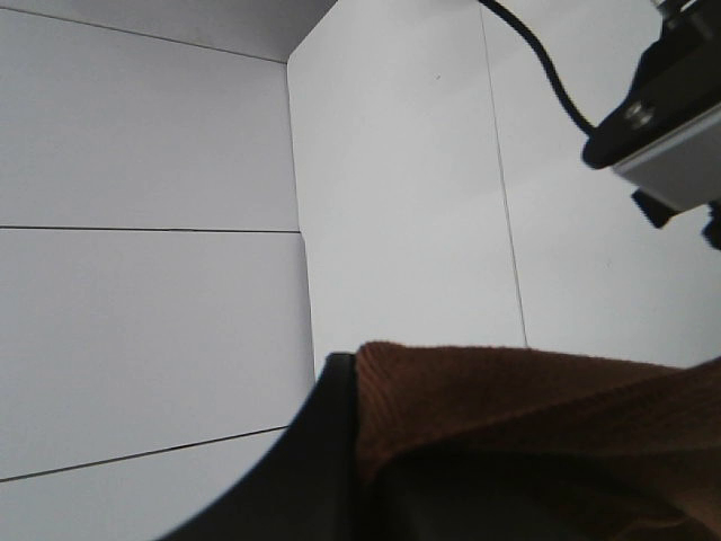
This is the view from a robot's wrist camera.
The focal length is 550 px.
Query: What's the range from the camera to the spot at <388, 316>? (Unit: mm)
Result: 940 millimeters
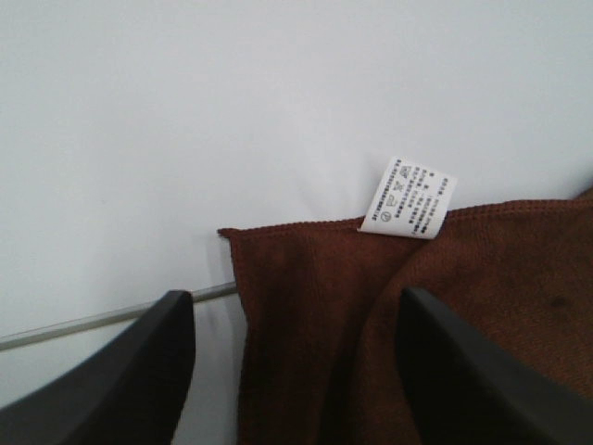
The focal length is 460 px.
Query: What's the range from the camera to the spot at <142, 80>? (Unit: mm)
Result: 225 millimeters
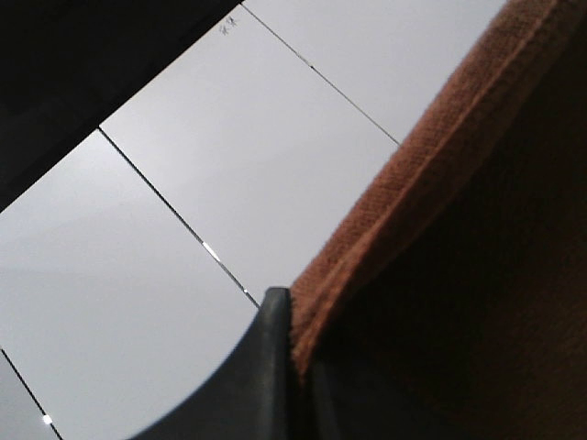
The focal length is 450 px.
Query: What's the range from the camera to the spot at <77, 276>? (Unit: mm)
Result: 760 millimeters
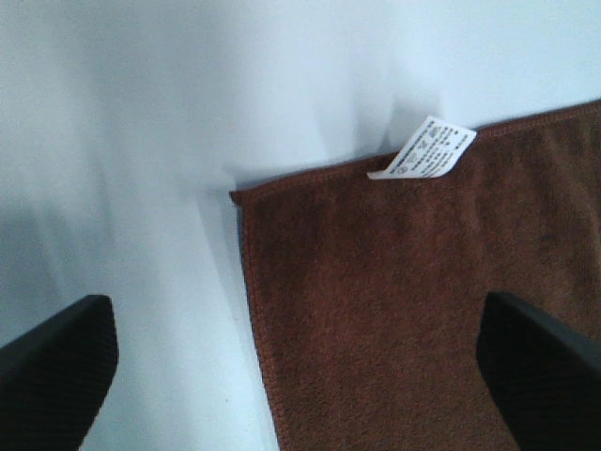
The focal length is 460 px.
Query: What's the range from the camera to the spot at <443, 268>? (Unit: mm)
Result: 199 millimeters
